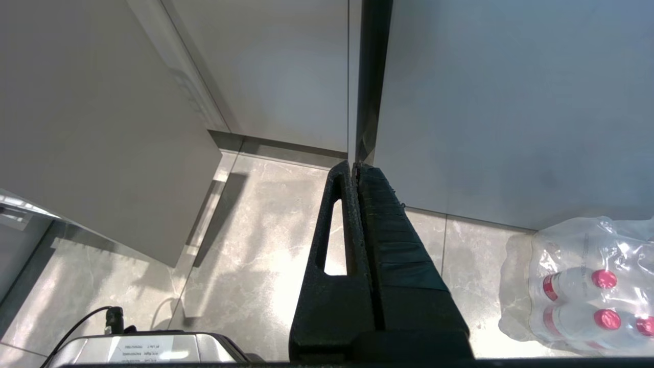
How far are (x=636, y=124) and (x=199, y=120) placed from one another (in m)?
0.80

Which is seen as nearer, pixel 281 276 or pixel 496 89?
pixel 496 89

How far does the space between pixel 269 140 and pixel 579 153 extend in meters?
0.74

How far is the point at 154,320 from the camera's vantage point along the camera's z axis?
77.5cm

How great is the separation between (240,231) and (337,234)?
0.26 meters

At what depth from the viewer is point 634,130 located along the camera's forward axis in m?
0.36

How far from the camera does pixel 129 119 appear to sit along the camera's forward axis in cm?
57.7

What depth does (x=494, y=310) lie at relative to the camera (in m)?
0.67

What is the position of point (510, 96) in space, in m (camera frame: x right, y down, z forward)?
(0.203, -0.100, 0.367)

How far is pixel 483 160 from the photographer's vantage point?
0.50 m

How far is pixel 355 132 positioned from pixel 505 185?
31.3 centimetres

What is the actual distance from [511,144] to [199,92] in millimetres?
656

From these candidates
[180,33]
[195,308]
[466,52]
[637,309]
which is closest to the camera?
[466,52]

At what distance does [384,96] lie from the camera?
1.421 ft

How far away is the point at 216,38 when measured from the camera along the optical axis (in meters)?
0.57

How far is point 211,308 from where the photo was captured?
2.522 feet

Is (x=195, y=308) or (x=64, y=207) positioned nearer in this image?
(x=64, y=207)

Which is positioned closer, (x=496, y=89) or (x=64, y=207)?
(x=496, y=89)

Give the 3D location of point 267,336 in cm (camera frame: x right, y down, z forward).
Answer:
(-14.4, 34.1, 72.0)

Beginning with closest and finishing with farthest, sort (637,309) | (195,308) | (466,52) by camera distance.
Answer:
(466,52) < (637,309) < (195,308)

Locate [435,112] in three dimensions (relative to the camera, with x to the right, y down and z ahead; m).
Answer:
(0.137, -0.096, 0.433)

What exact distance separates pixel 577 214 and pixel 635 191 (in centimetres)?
12.2

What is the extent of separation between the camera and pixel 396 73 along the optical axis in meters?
0.39
